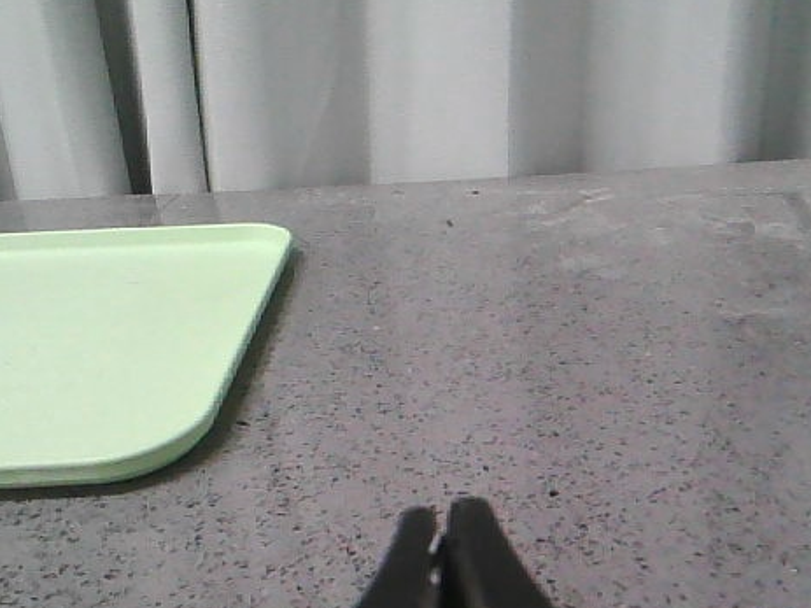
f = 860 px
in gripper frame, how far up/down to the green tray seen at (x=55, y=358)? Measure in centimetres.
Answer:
Down 7.5 cm
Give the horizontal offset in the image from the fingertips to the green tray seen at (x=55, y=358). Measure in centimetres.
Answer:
Left 17.7 cm
